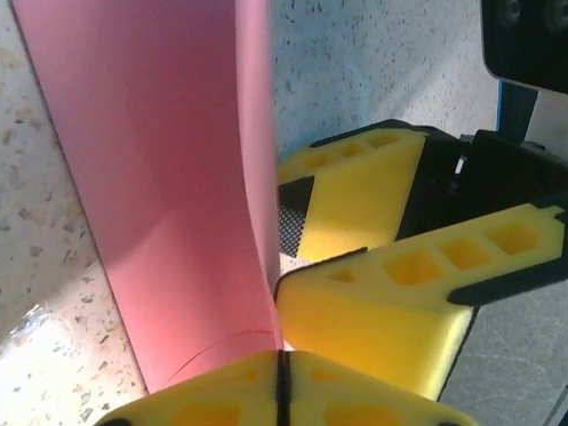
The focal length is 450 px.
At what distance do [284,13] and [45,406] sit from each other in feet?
0.43

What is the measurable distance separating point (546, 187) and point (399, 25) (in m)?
0.14

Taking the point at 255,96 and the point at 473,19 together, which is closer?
the point at 255,96

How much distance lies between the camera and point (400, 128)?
157 mm

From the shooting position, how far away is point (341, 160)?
145 millimetres

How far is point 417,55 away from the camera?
261 millimetres

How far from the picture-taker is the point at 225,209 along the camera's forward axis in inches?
5.22

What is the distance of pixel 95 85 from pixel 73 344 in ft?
0.20

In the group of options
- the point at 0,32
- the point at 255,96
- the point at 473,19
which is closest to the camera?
the point at 0,32

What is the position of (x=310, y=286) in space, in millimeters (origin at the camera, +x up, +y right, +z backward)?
(-15, 6, -95)

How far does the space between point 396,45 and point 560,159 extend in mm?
126

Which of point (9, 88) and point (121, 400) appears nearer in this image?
point (9, 88)

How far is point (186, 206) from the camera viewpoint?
0.12m

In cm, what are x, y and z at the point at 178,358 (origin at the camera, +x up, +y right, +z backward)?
(-4.2, -3.1, -12.9)

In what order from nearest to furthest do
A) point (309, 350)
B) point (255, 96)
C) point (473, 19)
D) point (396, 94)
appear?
point (309, 350)
point (255, 96)
point (396, 94)
point (473, 19)

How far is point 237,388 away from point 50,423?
0.06 metres

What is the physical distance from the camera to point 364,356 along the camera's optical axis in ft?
0.30

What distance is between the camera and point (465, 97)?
1.231 feet

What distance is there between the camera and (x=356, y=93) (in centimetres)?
20.2

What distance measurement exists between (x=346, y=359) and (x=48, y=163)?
0.07 m

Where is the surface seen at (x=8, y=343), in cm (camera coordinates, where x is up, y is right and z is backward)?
(-2.7, -5.6, -9.0)

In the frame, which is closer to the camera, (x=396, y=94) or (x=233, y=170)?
(x=233, y=170)

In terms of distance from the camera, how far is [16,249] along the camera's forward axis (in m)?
0.09
